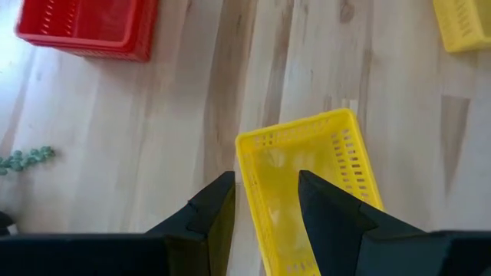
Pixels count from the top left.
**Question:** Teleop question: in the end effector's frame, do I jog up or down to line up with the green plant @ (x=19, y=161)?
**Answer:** down

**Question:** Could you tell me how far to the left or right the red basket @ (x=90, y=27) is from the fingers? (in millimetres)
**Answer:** left: 200 mm

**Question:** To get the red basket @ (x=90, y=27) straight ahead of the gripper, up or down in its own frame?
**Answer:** up

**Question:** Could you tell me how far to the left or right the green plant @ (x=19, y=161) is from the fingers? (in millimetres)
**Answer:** left: 277 mm

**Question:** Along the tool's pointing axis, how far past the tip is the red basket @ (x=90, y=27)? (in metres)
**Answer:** 0.229 m

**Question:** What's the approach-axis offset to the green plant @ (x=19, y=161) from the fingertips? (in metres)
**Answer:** 0.164 m

